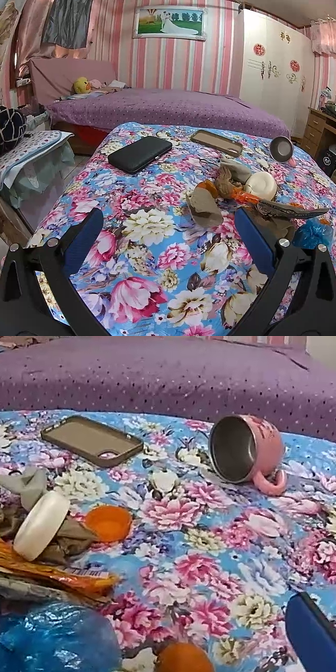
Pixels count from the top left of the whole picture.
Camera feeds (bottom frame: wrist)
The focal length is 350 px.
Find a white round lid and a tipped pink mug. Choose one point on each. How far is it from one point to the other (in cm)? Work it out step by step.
White round lid: pixel (40, 527), depth ~ 24.9 cm
Tipped pink mug: pixel (247, 450), depth ~ 38.0 cm
Gap in the image plane ~ 20.8 cm
Depth gap = 38.0 - 24.9 = 13.1 cm
Distance = sqrt(gap in the image plane**2 + depth gap**2) = sqrt(20.8**2 + 13.1**2) = 24.6 cm
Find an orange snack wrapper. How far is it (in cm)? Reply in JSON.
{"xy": [20, 555], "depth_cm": 25.6}
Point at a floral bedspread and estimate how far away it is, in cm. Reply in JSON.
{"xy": [252, 564], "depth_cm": 27.2}
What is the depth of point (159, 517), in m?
0.329
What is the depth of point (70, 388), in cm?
108.3
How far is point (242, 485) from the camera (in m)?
0.382
